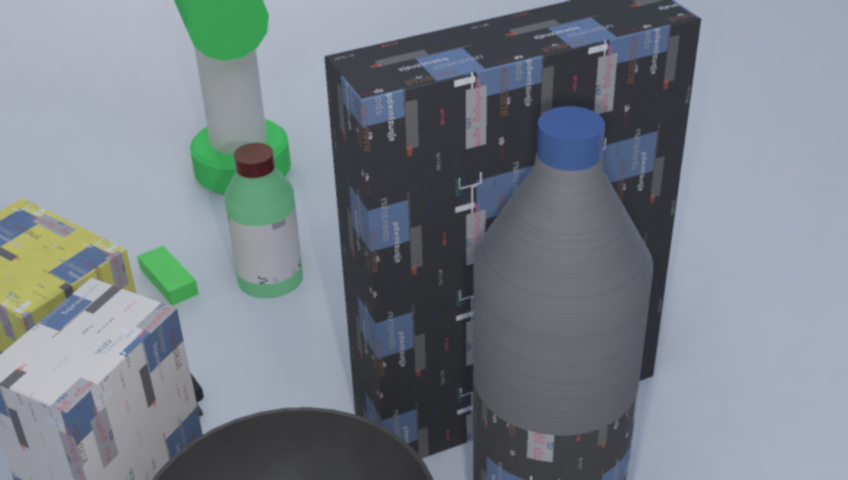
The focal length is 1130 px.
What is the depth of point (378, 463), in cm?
70.2
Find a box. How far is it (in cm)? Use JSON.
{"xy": [462, 161], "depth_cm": 63.4}
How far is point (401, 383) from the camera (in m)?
0.713
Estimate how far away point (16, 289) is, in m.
0.764
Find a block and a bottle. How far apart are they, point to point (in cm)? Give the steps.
Block: at (168, 275), depth ≈ 90.6 cm
Bottle: at (263, 225), depth ≈ 85.9 cm
Gap across the image ≈ 9.2 cm
Depth gap = 90.6 − 85.9 = 4.7 cm
Distance = √(gap across the image² + depth gap²) = √(9.2² + 4.7²) = 10.3 cm
